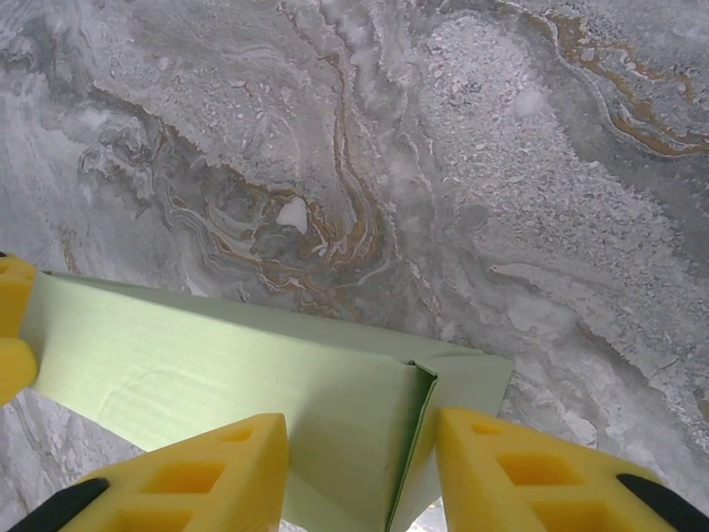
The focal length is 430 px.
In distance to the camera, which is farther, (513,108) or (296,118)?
(296,118)

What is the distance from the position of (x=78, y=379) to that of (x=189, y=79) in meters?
0.23

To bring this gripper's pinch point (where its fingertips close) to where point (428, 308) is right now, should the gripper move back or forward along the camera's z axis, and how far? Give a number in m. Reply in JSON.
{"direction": "forward", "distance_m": 0.100}

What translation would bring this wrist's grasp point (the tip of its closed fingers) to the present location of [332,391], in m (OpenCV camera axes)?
(-0.006, -0.008, 0.002)

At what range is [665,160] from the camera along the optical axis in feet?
0.53

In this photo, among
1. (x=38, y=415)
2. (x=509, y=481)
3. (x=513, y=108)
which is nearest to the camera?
(x=509, y=481)

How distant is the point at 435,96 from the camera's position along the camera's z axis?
0.21m

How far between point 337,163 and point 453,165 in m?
0.06

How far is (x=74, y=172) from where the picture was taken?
1.141 feet

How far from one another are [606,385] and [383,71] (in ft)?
0.58

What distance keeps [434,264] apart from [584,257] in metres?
0.06

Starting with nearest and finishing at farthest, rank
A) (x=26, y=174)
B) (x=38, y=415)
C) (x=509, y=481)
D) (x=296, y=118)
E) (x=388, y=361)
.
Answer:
(x=509, y=481), (x=388, y=361), (x=296, y=118), (x=38, y=415), (x=26, y=174)

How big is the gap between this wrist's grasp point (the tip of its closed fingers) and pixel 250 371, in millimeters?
31

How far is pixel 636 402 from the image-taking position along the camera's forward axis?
0.501 feet

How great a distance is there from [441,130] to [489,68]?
0.04 m

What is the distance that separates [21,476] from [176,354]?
0.997ft

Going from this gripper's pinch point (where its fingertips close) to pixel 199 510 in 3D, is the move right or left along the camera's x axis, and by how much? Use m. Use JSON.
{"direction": "left", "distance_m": 0.022}

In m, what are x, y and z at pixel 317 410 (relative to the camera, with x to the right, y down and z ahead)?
(-0.009, 0.032, 0.096)

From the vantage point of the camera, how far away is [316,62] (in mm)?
248

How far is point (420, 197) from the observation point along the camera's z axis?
8.03 inches

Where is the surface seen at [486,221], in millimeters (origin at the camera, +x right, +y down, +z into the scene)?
(57, -20, 188)

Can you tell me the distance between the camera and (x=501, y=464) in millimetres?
70

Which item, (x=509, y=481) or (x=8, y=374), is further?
(x=8, y=374)

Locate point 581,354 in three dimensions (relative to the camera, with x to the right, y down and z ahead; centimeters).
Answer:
(8.5, 3.3, 16.3)

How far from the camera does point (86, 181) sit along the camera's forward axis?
0.34 metres

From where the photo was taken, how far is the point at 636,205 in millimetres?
163

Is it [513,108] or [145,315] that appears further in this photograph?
[513,108]
